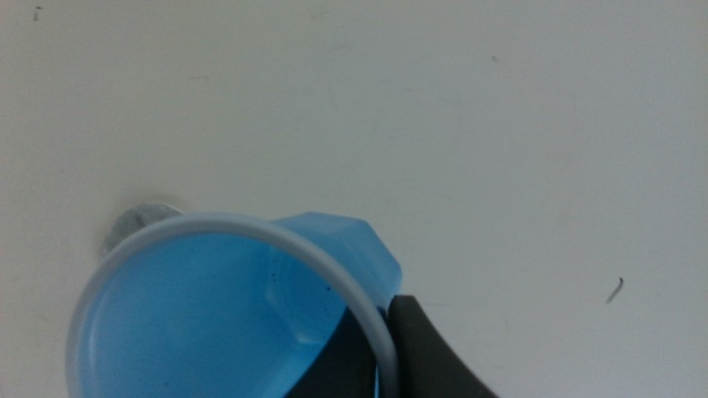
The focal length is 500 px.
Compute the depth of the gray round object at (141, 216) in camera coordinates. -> Depth: 40.0 cm.
